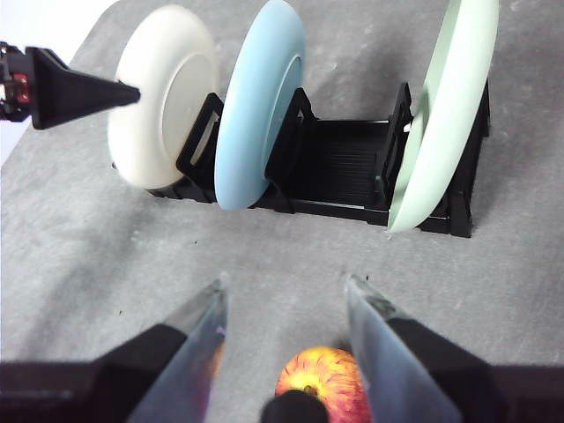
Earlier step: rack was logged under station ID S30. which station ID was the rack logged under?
S30
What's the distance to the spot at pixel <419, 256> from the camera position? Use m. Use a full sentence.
Along the camera's viewing axis, the spot at pixel <419, 256> is 0.36 metres out.
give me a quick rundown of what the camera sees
A black rack on a grey surface holds white, light blue and pale green dishes standing on edge. A red and yellow round object sits near the gripper fingers at the bottom, and a black pointed gripper-like part reaches in from the left.
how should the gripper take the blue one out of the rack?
pinch the rim, lift straight up
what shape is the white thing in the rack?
It's round and shallow, like a dish.
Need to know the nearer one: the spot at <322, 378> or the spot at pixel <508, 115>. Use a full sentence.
The spot at <322, 378> and the spot at pixel <508, 115> differ in depth, and the closer of them is the spot at <322, 378>.
